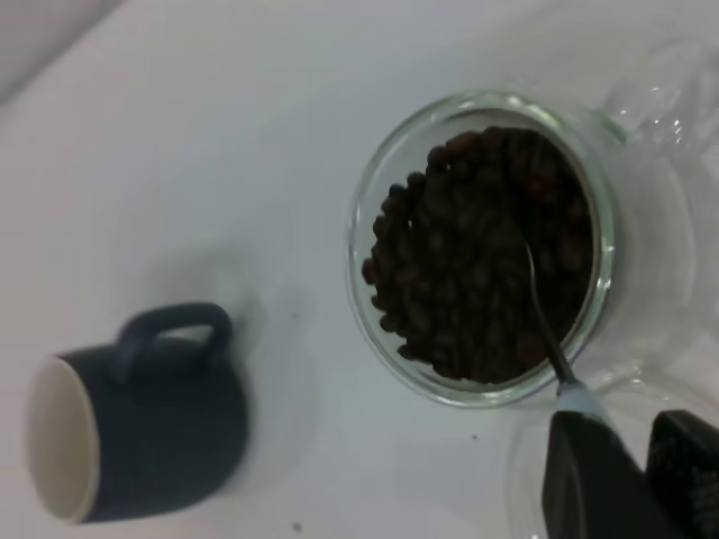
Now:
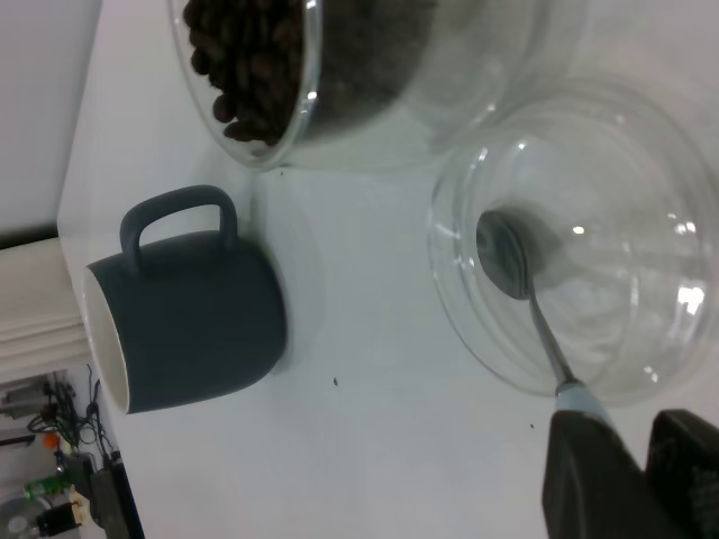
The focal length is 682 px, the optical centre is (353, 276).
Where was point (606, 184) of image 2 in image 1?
hidden
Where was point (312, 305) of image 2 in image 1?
[289, 446]
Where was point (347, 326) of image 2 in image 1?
[332, 480]
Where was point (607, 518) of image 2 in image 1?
on the gripper
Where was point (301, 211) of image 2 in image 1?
[308, 355]
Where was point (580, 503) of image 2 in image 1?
on the gripper
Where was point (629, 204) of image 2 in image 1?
hidden
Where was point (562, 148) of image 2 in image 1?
[645, 423]
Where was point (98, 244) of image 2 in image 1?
out of view
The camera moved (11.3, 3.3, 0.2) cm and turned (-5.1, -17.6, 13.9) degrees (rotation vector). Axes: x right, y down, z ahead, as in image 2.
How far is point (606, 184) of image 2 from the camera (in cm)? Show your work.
In image 1: hidden, so can't triangulate
Depth by eye ≈ 18.2 cm
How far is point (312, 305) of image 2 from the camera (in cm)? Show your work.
In image 1: (289, 446)
Lens distortion: small
With the camera's turn undone = (289, 446) rotated by (5.1, 17.6, -13.9) degrees = (535, 371)
Disparity in x = 535 - 312 = 223 px
Pixels from centre = 535 - 353 = 182 px
Depth = (focal length × move right - pixels from centre × move ahead) / disparity = (682 × 11.3 - 182 × 0.2) / 223 = (7706.6 - 36.4) / 223 = 7670.2 / 223 = 34.4 cm
